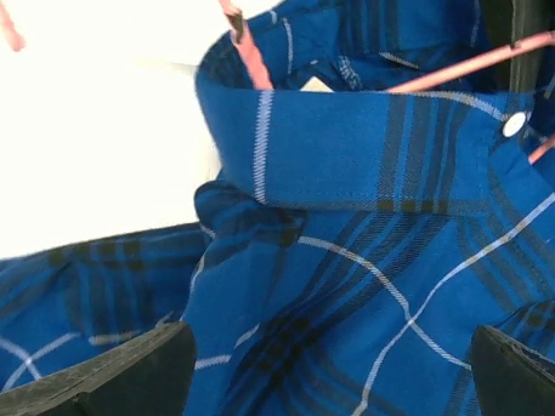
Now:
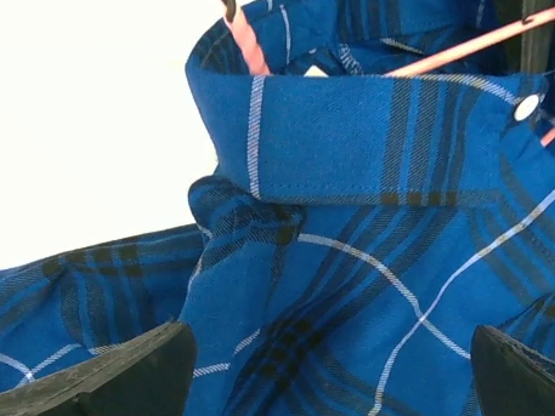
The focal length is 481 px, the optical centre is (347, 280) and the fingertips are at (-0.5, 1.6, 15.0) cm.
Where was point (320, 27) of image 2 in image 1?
[321, 39]
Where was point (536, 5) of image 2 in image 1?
[524, 32]
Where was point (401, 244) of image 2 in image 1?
[394, 249]
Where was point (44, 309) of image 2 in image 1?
[47, 298]
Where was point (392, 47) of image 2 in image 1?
[391, 62]
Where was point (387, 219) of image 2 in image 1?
[382, 225]
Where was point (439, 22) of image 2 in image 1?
[435, 39]
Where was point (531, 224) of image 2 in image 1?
[516, 237]
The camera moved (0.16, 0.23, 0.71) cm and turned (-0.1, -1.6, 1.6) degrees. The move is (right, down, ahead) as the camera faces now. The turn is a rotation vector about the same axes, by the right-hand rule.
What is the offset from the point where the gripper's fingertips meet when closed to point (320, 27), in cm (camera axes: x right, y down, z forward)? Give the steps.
Same point in image 1: (321, 39)
Lens distortion: small, but the parallax is too slight for a reliable depth
Estimated depth ≈ 23.7 cm
Right of the camera = (x − centre x) × depth ÷ focal length = (320 − 347) × 23.7 ÷ 481 = -1.3 cm
Down from the camera = (y − centre y) × depth ÷ focal length = (27 − 280) × 23.7 ÷ 481 = -12.5 cm
From the fingertips = (right, down, depth) − fingertips = (-1.3, -12.5, 23.7) − (-0.5, 1.6, 15.0) = (-0.8, -14.1, 8.7) cm
Between the fingers? no
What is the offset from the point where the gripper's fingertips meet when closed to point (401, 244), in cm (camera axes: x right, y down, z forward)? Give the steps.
Same point in image 1: (394, 249)
Lens distortion: small
Without the rotation = (394, 249) rotated by (0.1, 1.6, -1.6) degrees = (407, 247)
Disparity in x = 407 − 401 = 6 px, too small to triangulate
Estimated depth ≈ 20.8 cm
Right of the camera = (x − centre x) × depth ÷ focal length = (401 − 347) × 20.8 ÷ 481 = 2.3 cm
Down from the camera = (y − centre y) × depth ÷ focal length = (244 − 280) × 20.8 ÷ 481 = -1.6 cm
From the fingertips = (right, down, depth) − fingertips = (2.3, -1.6, 20.8) − (-0.5, 1.6, 15.0) = (2.8, -3.2, 5.8) cm
Between the fingers? no
